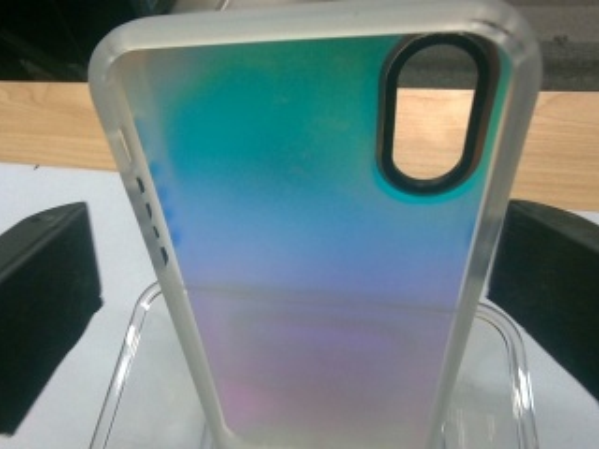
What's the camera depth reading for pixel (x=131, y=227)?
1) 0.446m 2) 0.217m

2)

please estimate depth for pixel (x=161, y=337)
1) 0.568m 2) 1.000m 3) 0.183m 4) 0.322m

3)

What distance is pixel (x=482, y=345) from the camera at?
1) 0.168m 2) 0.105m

1)

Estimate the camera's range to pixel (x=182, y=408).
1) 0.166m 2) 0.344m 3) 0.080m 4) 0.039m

1)

